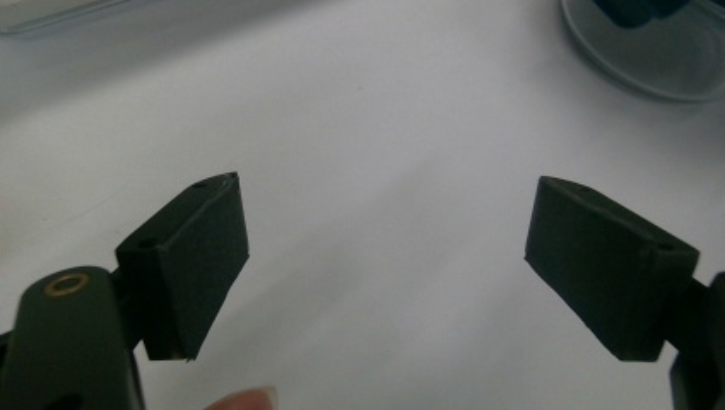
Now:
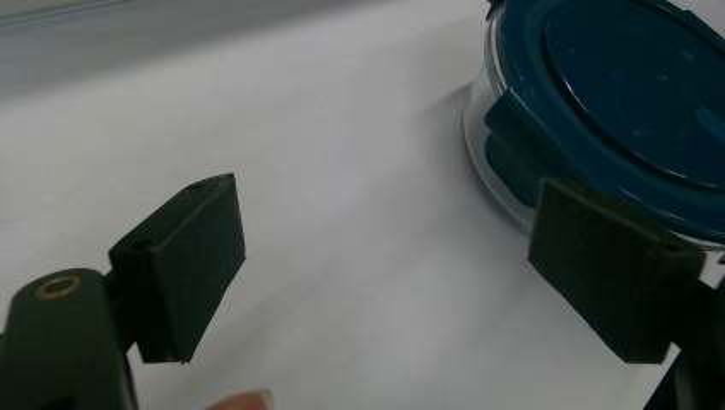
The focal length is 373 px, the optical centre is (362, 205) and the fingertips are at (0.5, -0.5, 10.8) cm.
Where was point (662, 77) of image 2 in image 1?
out of view
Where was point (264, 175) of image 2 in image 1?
[302, 164]
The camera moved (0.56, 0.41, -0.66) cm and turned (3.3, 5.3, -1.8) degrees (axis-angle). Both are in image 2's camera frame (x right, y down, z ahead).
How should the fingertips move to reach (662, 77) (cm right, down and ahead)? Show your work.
Match in image 1: out of view, so can't triangulate
Depth by eye ~ 15.8 cm
Right of the camera ~ 12.9 cm
Down from the camera ~ -5.5 cm
Offset = (right, down, depth) - fingertips = (12.9, -5.5, 15.8) - (0.5, -0.5, 10.8) = (12.4, -5.0, 5.0) cm
Would closing now pinch that exact spot? no
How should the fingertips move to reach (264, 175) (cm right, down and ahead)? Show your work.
Match in image 1: (302, 164)
Lens distortion: small
With the camera's turn undone = (302, 164) rotated by (-3.3, -5.3, 1.8) degrees = (267, 183)
Parallax in y = 183 - 175 = 8 px, too small to triangulate
Depth by eye ~ 17.0 cm
Right of the camera = (x - centre x) * depth / focal length = (264 - 362) * 17.0 / 373 = -4.5 cm
Down from the camera = (y - centre y) * depth / focal length = (175 - 205) * 17.0 / 373 = -1.4 cm
Offset = (right, down, depth) - fingertips = (-4.5, -1.4, 17.0) - (0.5, -0.5, 10.8) = (-5.0, -0.9, 6.2) cm
Would closing now pinch that exact spot? no
